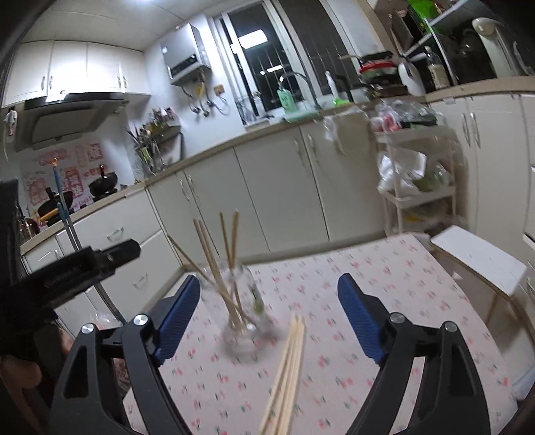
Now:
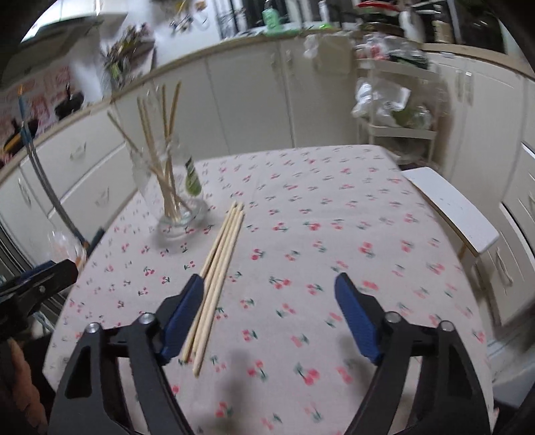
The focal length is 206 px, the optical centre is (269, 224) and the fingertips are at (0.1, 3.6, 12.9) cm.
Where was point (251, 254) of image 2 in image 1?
[318, 362]
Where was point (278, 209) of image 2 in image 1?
[335, 319]
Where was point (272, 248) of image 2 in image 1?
[334, 355]
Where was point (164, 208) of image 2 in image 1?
[228, 320]
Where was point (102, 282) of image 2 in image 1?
[173, 384]
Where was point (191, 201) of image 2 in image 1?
[256, 317]
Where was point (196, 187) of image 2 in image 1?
[260, 306]
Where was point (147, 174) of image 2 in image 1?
[209, 290]
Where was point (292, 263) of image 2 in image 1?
[352, 365]
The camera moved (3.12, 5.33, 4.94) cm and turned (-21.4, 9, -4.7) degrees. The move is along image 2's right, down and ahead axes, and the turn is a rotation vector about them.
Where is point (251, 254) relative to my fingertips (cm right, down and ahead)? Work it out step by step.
Match in image 1: (318, 362)
Lens distortion: too large to triangulate
Estimated depth ≈ 21.3 cm
Right of the camera = (x - centre x) × depth / focal length = (251 - 269) × 21.3 / 206 = -1.9 cm
Down from the camera = (y - centre y) × depth / focal length = (254 - 224) × 21.3 / 206 = 3.1 cm
From the fingertips = (right, down, depth) - fingertips = (-1.9, 3.1, 21.3) - (0.1, 3.6, 12.9) = (-2.0, -0.5, 8.4) cm
If I closed now, would that point be between the fingertips? no
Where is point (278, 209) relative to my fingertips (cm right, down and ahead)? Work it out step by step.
Match in image 1: (335, 319)
Lens distortion: too large to triangulate
Estimated depth ≈ 26.0 cm
Right of the camera = (x - centre x) × depth / focal length = (278 - 269) × 26.0 / 206 = 1.1 cm
Down from the camera = (y - centre y) × depth / focal length = (209 - 224) × 26.0 / 206 = -1.9 cm
From the fingertips = (right, down, depth) - fingertips = (1.1, -1.9, 26.0) - (0.1, 3.6, 12.9) = (1.0, -5.5, 13.1) cm
If I closed now, would that point be between the fingertips? no
